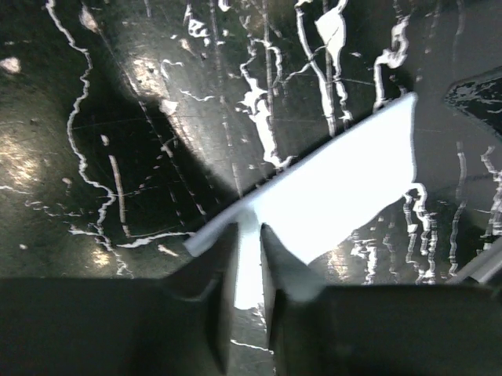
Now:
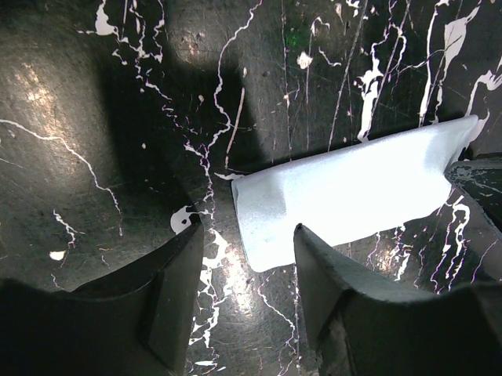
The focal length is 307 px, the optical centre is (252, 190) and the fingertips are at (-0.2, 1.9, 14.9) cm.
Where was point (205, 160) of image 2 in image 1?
[101, 237]
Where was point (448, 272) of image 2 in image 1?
[422, 248]
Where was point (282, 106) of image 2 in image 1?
[164, 158]
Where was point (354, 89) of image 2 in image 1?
[240, 115]
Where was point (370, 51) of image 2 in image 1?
[241, 73]
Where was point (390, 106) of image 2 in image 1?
[288, 118]
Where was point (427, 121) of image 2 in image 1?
[337, 118]
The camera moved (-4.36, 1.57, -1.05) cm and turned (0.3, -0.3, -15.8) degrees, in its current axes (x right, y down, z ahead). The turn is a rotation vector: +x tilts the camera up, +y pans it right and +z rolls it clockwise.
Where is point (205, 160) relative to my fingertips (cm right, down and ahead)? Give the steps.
Match in image 1: (101, 237)
Lens distortion: small
With the camera's turn undone = (101, 237) rotated by (-0.3, 0.3, 15.8) degrees = (96, 196)
Shift in x = 96 − 205 = -109 px
Pixels from centre = 96 − 252 = -156 px
Depth = (focal length × move right − pixels from centre × move ahead) / shift = (307 × (-4.36) − (-156) × (-1.05)) / (-109) = (-1338.52 − 163.8) / (-109) = -1502.32 / (-109) = 13.8 cm
Right of the camera = (x − centre x) × depth / focal length = (205 − 252) × 13.8 / 307 = -2.1 cm
Down from the camera = (y − centre y) × depth / focal length = (160 − 190) × 13.8 / 307 = -1.3 cm
Offset = (right, down, depth) − fingertips = (-2.1, -1.3, 13.8) − (-0.2, 1.9, 14.9) = (-1.9, -3.2, -1.1) cm
Would closing now pinch that exact spot? no
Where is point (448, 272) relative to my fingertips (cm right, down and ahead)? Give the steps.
Match in image 1: (422, 248)
Lens distortion: small
With the camera's turn undone = (422, 248) rotated by (-0.3, 0.3, 15.8) degrees = (402, 294)
Shift in x = 402 − 448 = -46 px
Pixels from centre = 402 − 252 = 150 px
Depth = (focal length × move right − pixels from centre × move ahead) / shift = (307 × (-4.36) − 150 × (-1.05)) / (-46) = (-1338.52 − (-157.5)) / (-46) = -1181.02 / (-46) = 25.7 cm
Right of the camera ≈ 16.7 cm
Down from the camera ≈ 6.9 cm
Offset = (right, down, depth) − fingertips = (16.7, 6.9, 25.7) − (-0.2, 1.9, 14.9) = (16.9, 5.0, 10.8) cm
Would closing now pinch that exact spot? no
